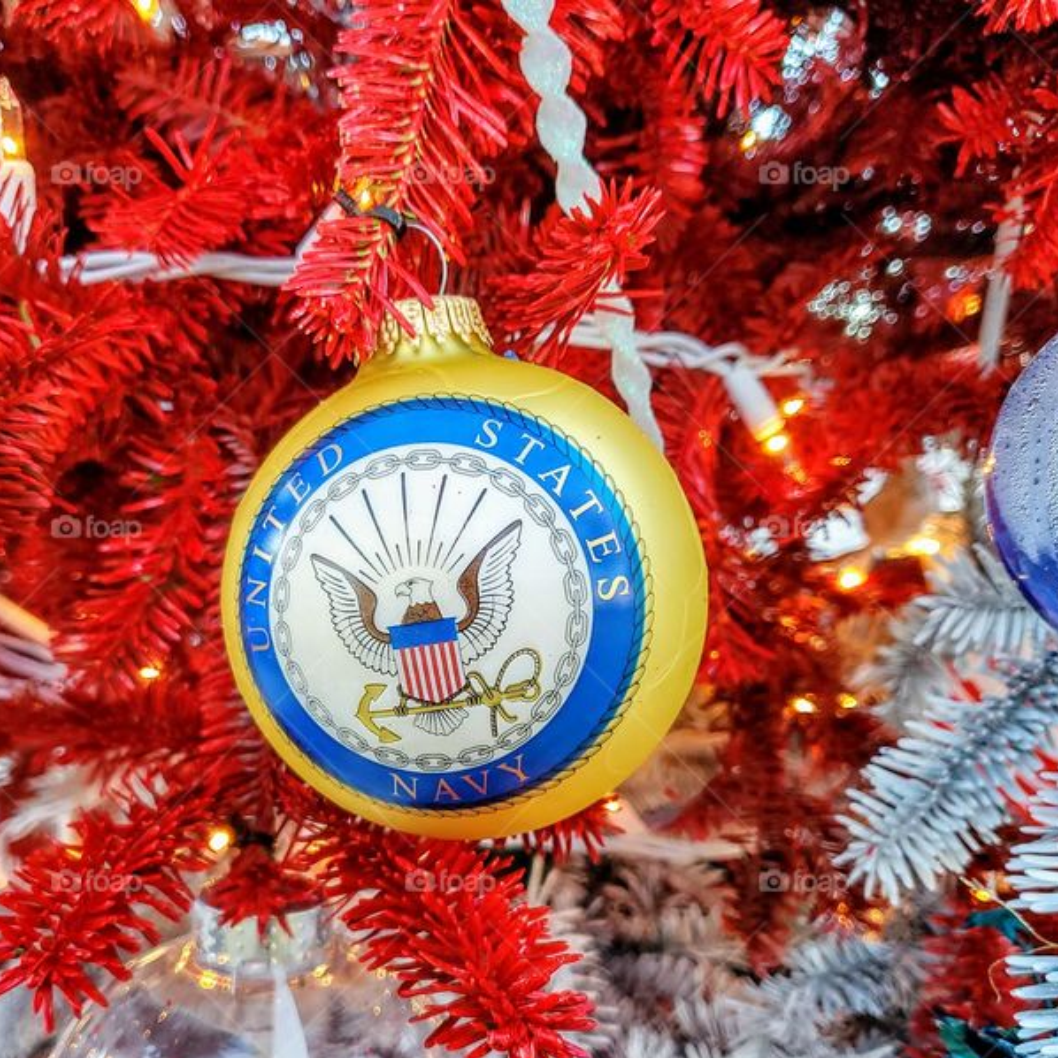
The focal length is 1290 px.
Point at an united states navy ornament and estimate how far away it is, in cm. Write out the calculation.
Position in the image: (466, 588)
Edges: (439, 301), (487, 832)
Apparent size = √((487 - 439)² + (832 - 301)²) = 533 px
Real size ≈ 8.7 cm
Depth = focal length · real size / apparent size = 1290 · 8.7 / 533 = 21.1 cm
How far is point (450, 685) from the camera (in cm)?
20.6
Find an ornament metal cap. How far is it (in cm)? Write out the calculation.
Position in the image: (432, 328)
Edges: (381, 333), (485, 322)
Apparent size = √((485 - 381)² + (333 - 322)²) = 105 px
Real size ≈ 1.8 cm
Depth = focal length · real size / apparent size = 1290 · 1.8 / 105 = 22.1 cm
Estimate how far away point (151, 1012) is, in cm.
28.2
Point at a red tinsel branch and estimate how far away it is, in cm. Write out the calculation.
Position in the image: (464, 949)
Edges: (363, 848), (574, 1057)
Apparent size = √((574 - 363)² + (1057 - 848)²) = 297 px
Real size ≈ 5.3 cm
Depth = focal length · real size / apparent size = 1290 · 5.3 / 297 = 23.0 cm
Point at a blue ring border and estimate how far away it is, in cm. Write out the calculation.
Position in the image: (605, 614)
Edges: (358, 413), (559, 774)
Apparent size = √((559 - 358)² + (774 - 413)²) = 413 px
Real size ≈ 6.7 cm
Depth = focal length · real size / apparent size = 1290 · 6.7 / 413 = 20.9 cm
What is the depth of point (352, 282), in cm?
21.7
